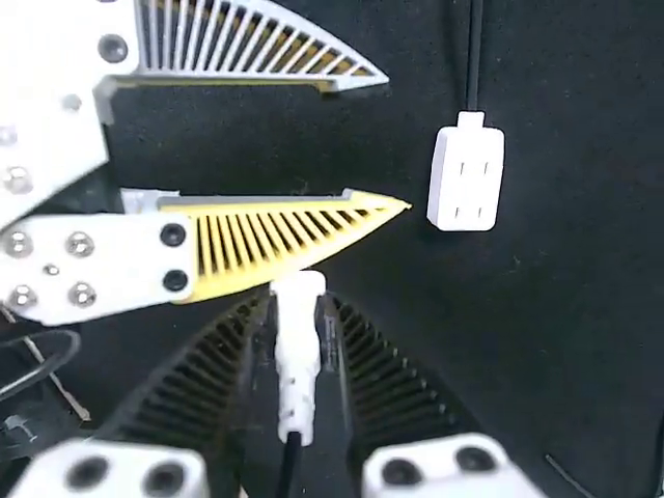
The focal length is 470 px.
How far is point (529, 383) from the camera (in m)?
0.288
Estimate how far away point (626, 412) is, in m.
0.300
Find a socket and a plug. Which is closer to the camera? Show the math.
Socket: pixel (468, 178), depth ≈ 23.1 cm
Plug: pixel (295, 363), depth ≈ 12.1 cm
Depths: 12.1 < 23.1
Closer: plug
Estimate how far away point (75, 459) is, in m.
0.070
